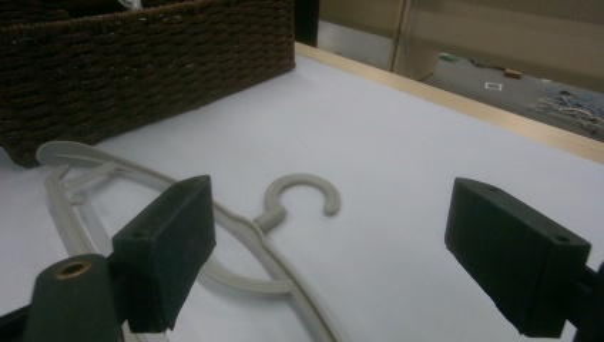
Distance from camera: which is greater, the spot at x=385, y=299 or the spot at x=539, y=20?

the spot at x=539, y=20

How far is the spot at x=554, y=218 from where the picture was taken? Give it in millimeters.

256 mm

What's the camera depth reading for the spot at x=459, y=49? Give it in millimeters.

1463 mm

